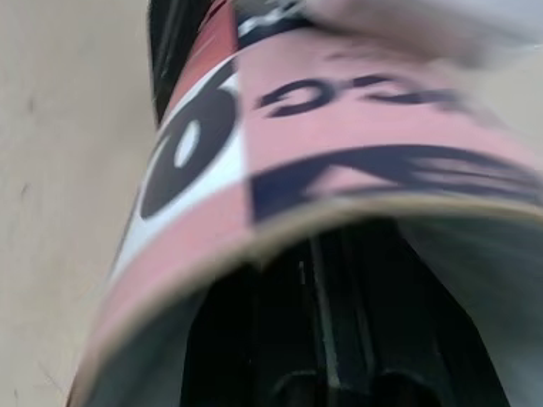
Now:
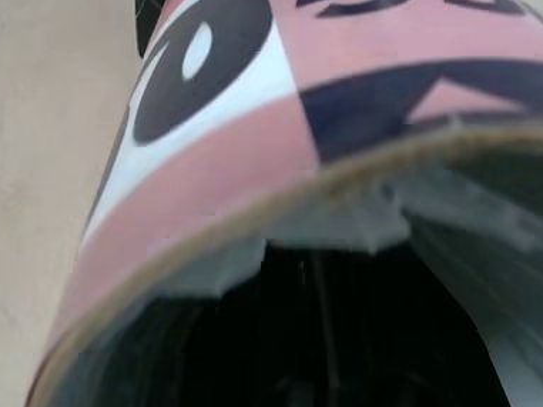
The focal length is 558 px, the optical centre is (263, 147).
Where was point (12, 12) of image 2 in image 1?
[46, 104]
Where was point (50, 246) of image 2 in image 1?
[87, 313]
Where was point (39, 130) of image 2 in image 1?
[73, 207]
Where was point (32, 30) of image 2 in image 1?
[64, 119]
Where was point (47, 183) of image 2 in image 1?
[82, 255]
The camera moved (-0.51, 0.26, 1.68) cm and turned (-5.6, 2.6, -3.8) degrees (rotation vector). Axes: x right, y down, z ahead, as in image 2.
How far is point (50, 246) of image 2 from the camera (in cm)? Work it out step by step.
Match in image 1: (87, 313)
Lens distortion: small
Corrected for the turn = (87, 313) rotated by (5.6, -2.6, 3.8) degrees = (54, 245)
Disparity in x = 54 − 50 = 4 px, too small to triangulate
Depth by eye ≈ 16.6 cm
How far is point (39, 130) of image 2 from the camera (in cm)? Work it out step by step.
Match in image 1: (73, 207)
Lens distortion: small
Corrected for the turn = (73, 207) rotated by (5.6, -2.6, 3.8) degrees = (43, 139)
Disparity in y = 139 − 130 = 9 px, too small to triangulate
Depth by eye ≈ 16.6 cm
